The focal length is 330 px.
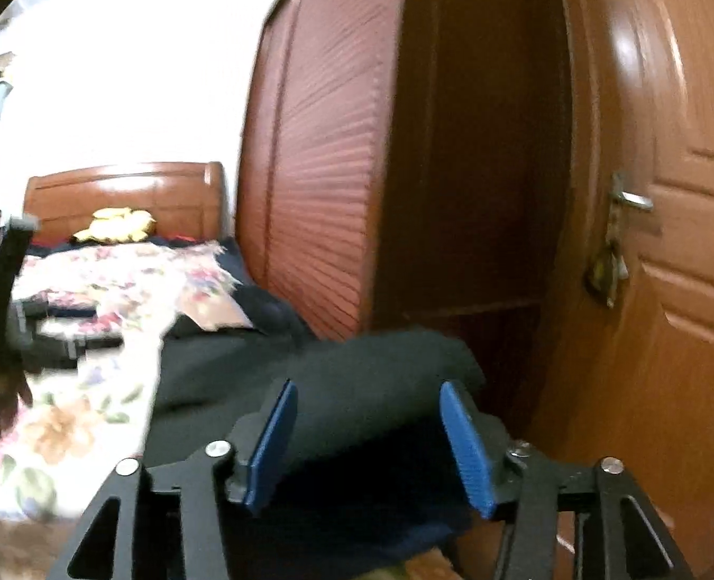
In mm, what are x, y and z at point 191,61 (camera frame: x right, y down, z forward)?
(-905, -1229, 1344)

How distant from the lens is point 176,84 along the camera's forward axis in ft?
4.483

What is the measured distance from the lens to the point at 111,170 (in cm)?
133.8

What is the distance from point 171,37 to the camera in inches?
49.81

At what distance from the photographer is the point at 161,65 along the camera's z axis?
130.3 cm

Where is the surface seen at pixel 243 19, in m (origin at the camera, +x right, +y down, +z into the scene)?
(-0.649, -1.499, 1.334)

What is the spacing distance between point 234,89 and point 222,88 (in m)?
0.066

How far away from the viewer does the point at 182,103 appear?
4.623 feet

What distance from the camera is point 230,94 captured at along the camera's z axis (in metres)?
1.460

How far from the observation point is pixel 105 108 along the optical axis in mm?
1281

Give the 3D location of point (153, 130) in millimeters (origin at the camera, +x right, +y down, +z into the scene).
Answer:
(-1092, -844, 1410)

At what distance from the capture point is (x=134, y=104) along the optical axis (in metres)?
1.330

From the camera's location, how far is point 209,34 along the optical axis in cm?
131.8
